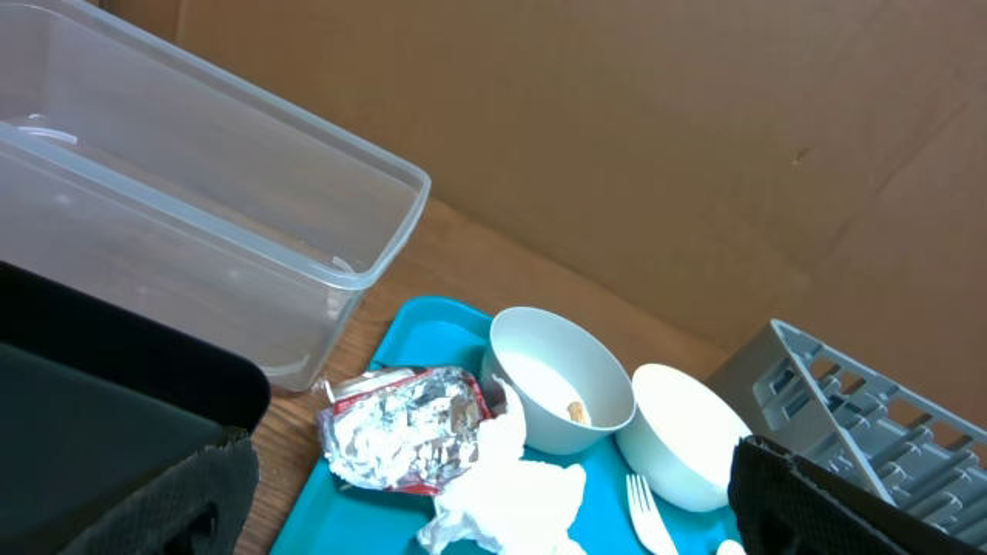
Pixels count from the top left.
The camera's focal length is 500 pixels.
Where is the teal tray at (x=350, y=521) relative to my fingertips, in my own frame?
71 mm left, then 144 mm down, then 97 mm forward.
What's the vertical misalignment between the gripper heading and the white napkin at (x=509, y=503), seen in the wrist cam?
153 mm down.
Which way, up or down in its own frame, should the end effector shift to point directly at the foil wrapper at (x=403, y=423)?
Down.
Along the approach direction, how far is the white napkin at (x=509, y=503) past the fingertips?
Approx. 116 mm.
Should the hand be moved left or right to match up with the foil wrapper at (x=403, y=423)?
Left.
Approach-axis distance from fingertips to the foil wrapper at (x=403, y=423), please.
Approx. 139 mm.
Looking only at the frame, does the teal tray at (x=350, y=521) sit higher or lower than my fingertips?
Lower.
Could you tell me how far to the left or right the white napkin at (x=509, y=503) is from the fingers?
8 mm right.
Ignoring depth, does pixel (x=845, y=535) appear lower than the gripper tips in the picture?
Yes.
